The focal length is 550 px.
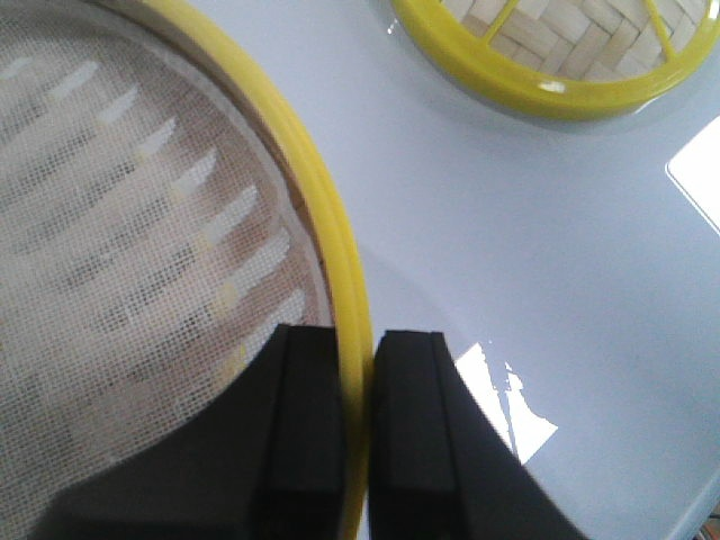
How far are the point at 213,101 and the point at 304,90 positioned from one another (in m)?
0.149

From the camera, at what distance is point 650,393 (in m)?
0.286

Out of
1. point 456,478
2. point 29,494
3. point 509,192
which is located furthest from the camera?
point 509,192

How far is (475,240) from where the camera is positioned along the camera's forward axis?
288 mm

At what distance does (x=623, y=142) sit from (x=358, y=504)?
286 millimetres

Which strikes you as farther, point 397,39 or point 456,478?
point 397,39

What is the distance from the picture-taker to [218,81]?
0.441ft

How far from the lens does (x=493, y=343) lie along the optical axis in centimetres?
27.7

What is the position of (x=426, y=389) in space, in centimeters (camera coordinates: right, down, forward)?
(1.1, 2.4, 9.3)

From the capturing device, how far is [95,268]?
0.154 m

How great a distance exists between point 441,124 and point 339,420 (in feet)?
0.787

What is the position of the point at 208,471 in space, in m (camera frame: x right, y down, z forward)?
(-0.019, 0.028, 0.069)

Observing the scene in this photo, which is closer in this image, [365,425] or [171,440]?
[171,440]

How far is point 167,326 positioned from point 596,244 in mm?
237

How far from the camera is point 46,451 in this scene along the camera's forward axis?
0.144 meters

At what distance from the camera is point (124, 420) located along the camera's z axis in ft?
0.471

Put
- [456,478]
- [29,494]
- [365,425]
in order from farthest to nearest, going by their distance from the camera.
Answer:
[29,494]
[365,425]
[456,478]

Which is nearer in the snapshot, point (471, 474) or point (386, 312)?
point (471, 474)

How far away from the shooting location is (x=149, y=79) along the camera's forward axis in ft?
0.499

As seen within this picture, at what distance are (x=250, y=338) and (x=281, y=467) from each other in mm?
73

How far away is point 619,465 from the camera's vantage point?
27.5 centimetres

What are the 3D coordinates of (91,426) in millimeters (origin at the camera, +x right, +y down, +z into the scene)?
(-70, 47, 144)

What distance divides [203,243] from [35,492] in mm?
75
